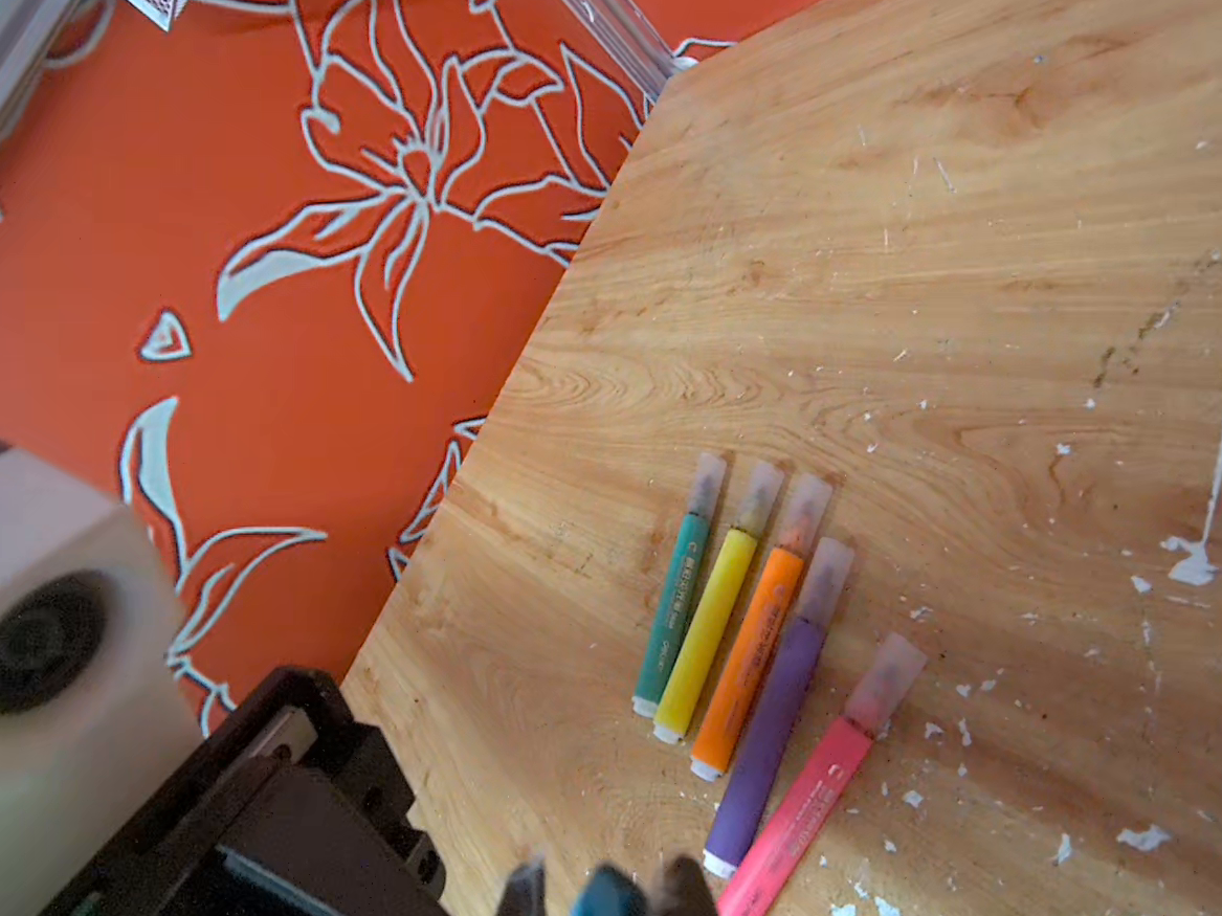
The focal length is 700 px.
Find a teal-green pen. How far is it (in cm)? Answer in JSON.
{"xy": [680, 587], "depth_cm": 35.9}
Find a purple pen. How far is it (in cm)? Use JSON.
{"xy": [771, 722], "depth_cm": 28.5}
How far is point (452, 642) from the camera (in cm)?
53.3
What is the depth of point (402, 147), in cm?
65.0
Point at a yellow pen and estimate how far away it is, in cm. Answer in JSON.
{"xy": [743, 535], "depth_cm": 34.2}
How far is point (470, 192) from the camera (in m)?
0.689
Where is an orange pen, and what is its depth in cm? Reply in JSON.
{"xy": [806, 505], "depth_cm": 32.3}
